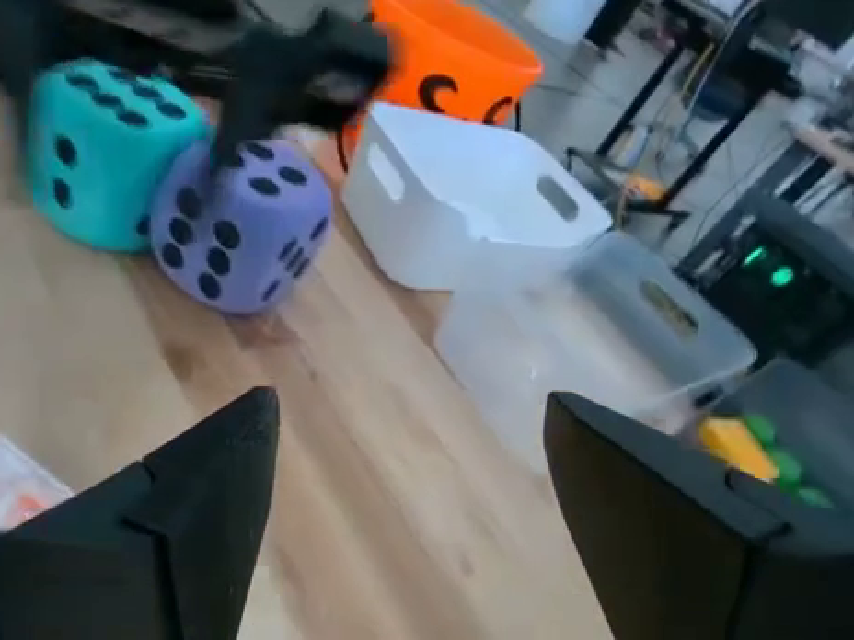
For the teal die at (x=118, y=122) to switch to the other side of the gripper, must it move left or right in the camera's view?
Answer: Right
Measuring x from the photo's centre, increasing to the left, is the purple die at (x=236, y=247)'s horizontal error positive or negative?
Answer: Positive
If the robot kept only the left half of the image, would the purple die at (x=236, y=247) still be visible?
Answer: Yes
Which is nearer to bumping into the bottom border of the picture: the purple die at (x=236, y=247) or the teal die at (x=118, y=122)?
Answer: The purple die
